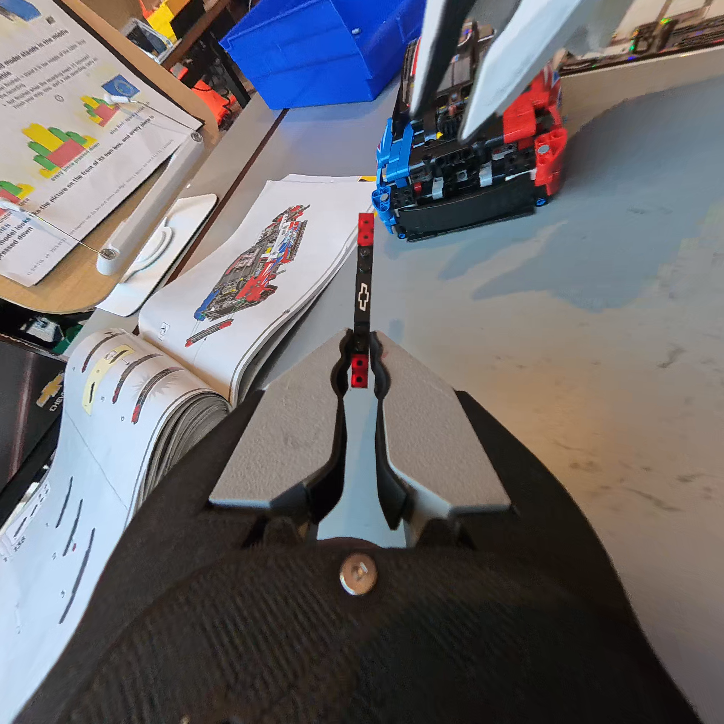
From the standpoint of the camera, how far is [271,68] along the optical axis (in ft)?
1.44

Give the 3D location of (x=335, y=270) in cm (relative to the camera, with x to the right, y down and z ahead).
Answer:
(-2.3, -7.9, 26.5)

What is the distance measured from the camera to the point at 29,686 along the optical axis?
19.3cm

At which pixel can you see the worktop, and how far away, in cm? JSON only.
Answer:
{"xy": [548, 352], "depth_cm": 16.1}

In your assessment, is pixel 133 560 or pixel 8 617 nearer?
pixel 133 560

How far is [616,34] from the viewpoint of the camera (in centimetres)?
24.4

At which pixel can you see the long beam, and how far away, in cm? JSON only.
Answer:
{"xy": [363, 282], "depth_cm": 14.9}

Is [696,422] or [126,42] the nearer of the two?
[696,422]

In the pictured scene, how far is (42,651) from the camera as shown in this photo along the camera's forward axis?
20.1 cm

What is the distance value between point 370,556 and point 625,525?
0.13m

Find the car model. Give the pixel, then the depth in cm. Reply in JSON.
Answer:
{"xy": [470, 176], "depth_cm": 21.1}

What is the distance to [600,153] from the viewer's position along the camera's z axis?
202mm

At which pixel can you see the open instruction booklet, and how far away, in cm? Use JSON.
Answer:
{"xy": [250, 282], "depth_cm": 29.2}

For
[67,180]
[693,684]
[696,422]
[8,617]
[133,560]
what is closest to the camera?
[133,560]

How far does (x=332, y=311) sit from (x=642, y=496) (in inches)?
8.15

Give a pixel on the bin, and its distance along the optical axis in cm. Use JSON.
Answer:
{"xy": [313, 51], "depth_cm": 36.7}

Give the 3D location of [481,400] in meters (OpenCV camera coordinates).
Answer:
(0.065, 0.021, 0.165)

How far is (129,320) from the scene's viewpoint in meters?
0.40

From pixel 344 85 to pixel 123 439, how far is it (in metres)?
0.46

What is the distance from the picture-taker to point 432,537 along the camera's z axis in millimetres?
58

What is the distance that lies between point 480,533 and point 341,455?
36 mm

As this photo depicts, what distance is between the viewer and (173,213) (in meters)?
0.50

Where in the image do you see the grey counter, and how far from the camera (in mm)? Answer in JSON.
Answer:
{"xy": [587, 352], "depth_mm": 153}
